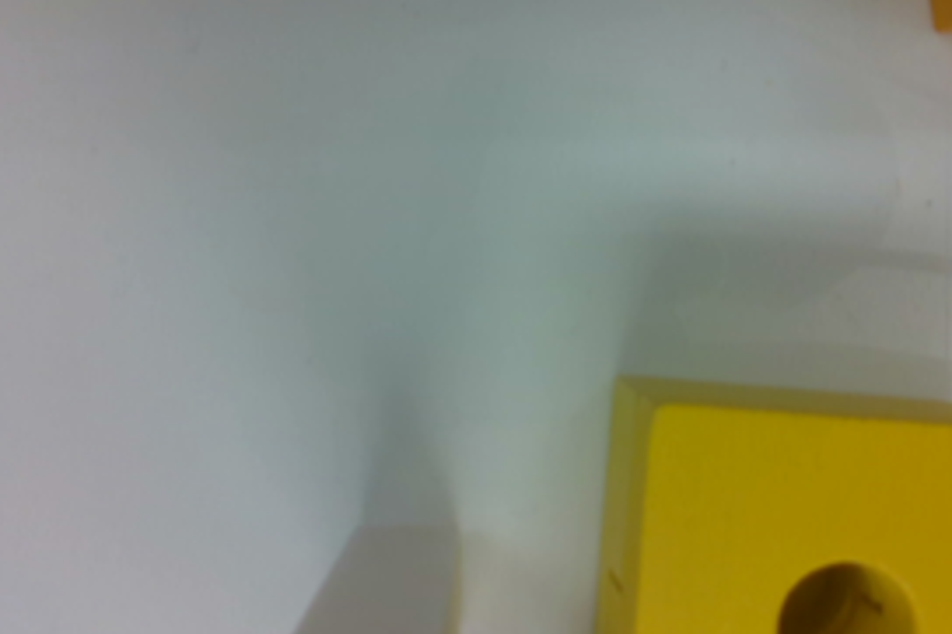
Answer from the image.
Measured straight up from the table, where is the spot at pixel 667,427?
Approximately 0.028 m.

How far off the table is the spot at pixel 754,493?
Approximately 0.028 m.

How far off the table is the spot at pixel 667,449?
Approximately 0.028 m.

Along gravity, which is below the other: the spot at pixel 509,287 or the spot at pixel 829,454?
The spot at pixel 509,287.

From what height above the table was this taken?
Approximately 0.151 m.

